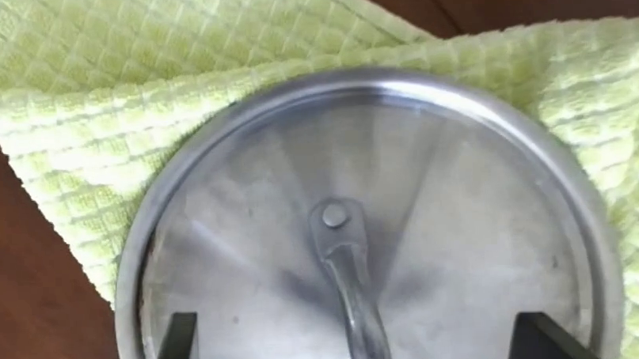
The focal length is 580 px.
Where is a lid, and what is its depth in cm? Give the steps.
Location: (368, 217)
Edges: (119, 276), (616, 258)
Size in the image = √((616 − 119)² + (276 − 258)²) = 497 px
True size ≈ 18.7 cm
Depth = focal length × true size ÷ size in the image = 580 × 18.7 ÷ 497 = 21.8 cm
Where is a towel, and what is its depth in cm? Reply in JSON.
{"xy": [112, 60], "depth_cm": 22.6}
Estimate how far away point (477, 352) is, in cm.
22.3
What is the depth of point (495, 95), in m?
0.206
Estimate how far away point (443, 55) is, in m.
0.208
